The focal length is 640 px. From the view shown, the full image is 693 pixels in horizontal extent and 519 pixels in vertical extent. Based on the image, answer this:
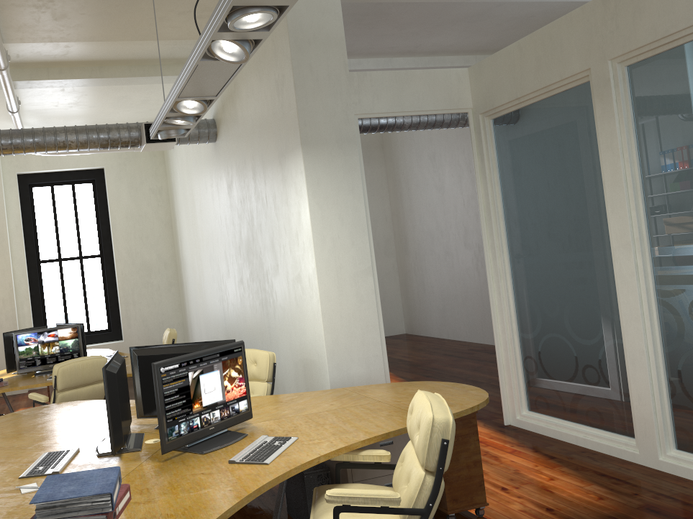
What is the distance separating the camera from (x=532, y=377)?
20.4 feet

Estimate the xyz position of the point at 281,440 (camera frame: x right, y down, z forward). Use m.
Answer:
(-0.38, 1.04, 3.66)

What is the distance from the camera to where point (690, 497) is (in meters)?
4.51

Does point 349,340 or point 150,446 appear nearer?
point 150,446

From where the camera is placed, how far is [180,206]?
11.0 m

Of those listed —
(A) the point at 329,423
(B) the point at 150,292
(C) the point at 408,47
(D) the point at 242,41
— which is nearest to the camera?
(D) the point at 242,41

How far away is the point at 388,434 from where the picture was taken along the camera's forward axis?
3.73 meters

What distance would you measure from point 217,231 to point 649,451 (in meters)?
5.61

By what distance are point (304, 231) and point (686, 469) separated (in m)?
3.27

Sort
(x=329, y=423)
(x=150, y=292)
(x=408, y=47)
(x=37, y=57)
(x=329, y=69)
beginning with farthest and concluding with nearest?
(x=150, y=292) > (x=408, y=47) > (x=37, y=57) > (x=329, y=69) > (x=329, y=423)

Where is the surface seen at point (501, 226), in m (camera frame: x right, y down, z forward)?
(1.41, -0.31, 6.31)

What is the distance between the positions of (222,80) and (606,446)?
13.3ft

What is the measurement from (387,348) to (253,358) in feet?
21.7

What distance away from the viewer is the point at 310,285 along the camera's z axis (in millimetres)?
5802

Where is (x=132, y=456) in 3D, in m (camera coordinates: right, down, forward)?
(-1.23, 1.15, 3.55)

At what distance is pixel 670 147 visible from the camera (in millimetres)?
4747

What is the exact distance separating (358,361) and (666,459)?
2.30m

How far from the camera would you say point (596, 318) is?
5475 mm

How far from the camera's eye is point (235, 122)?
7370 millimetres

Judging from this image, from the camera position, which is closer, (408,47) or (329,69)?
(329,69)

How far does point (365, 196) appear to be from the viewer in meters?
5.90

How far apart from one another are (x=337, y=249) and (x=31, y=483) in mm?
3289
